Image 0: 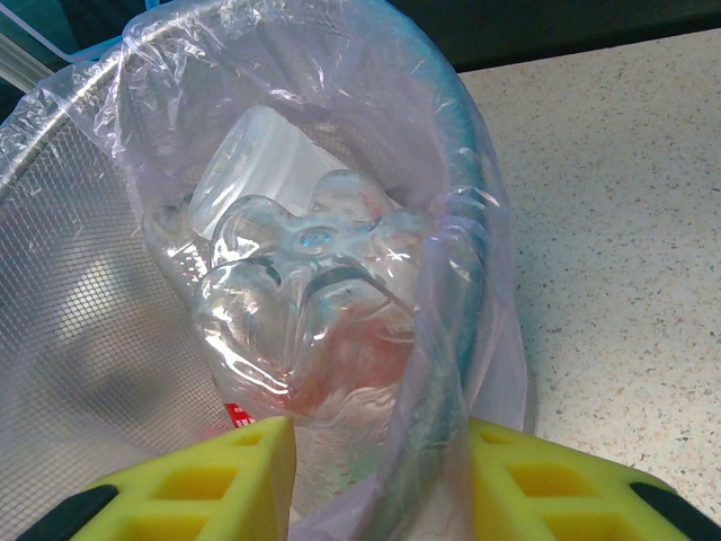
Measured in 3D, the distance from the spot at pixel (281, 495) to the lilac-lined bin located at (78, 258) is nine inches.
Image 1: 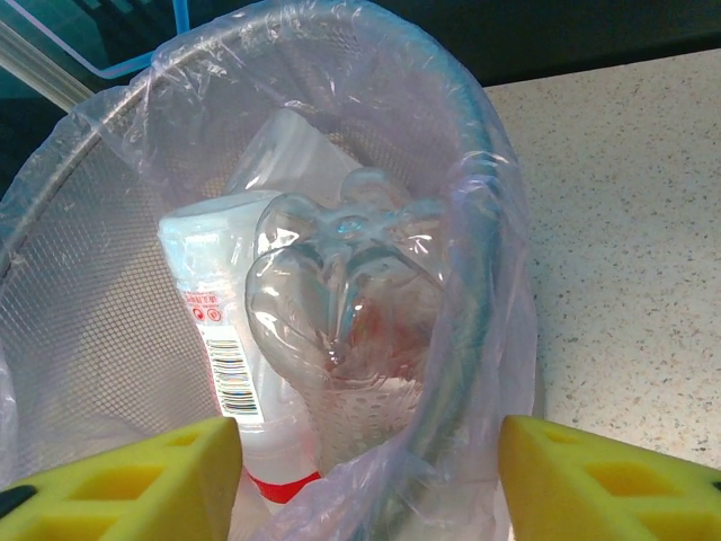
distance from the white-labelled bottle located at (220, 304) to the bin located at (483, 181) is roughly four inches
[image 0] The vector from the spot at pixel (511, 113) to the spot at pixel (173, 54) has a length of thirteen inches.
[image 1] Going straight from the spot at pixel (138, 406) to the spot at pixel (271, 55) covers eight inches.
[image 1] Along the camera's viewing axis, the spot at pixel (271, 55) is eight inches out.
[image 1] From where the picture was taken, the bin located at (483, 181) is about four inches away.
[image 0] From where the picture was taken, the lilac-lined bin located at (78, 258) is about ten inches away.
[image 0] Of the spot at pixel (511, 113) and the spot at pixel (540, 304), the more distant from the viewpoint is the spot at pixel (511, 113).
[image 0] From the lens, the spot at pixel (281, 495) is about three inches away.
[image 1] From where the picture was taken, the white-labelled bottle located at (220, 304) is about seven inches away.
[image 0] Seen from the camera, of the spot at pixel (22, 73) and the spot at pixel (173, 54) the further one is the spot at pixel (22, 73).
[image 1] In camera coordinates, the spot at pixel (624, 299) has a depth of thirteen inches.
